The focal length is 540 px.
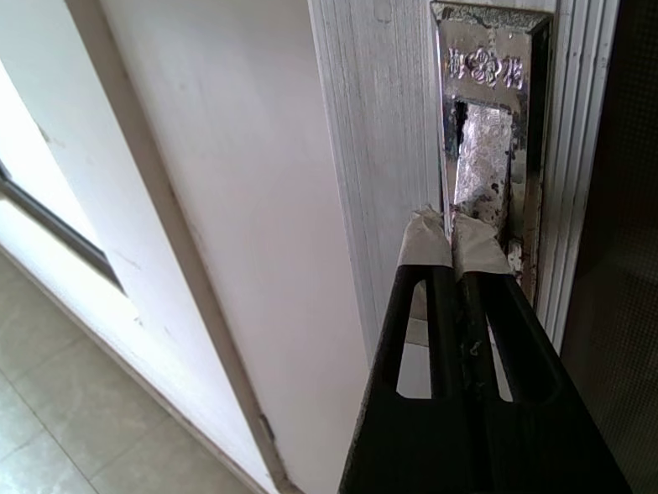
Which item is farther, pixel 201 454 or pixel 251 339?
pixel 201 454

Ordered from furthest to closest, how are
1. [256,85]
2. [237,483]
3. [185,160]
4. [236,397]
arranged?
[237,483] → [236,397] → [185,160] → [256,85]

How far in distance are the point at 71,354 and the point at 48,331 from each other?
198 mm

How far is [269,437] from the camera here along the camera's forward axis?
4.209 ft

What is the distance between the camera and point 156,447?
70.32 inches

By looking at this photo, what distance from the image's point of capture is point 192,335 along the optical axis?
3.494 ft

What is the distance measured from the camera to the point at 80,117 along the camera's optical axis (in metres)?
0.804

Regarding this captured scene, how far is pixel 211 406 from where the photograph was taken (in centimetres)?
134.3

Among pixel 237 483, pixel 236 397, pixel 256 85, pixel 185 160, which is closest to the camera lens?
pixel 256 85

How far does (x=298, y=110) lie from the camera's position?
48.4 cm

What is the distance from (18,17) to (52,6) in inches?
3.73

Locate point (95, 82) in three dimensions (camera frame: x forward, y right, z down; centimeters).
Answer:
(72.8, -28.9, -20.6)

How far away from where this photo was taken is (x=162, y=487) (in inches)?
66.00

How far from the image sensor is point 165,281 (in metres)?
0.962

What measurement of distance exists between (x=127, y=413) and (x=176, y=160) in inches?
56.46

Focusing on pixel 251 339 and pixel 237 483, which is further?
pixel 237 483

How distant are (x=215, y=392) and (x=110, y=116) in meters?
0.676

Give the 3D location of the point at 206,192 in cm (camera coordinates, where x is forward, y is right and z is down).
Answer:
(72.2, -15.3, -6.9)

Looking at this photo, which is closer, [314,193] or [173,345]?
[314,193]

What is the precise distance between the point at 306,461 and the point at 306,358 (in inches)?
18.51

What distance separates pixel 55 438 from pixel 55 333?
19.53 inches

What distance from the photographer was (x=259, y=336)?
0.917 meters

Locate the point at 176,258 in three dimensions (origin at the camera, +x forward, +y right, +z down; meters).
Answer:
(0.873, -0.229, 0.017)
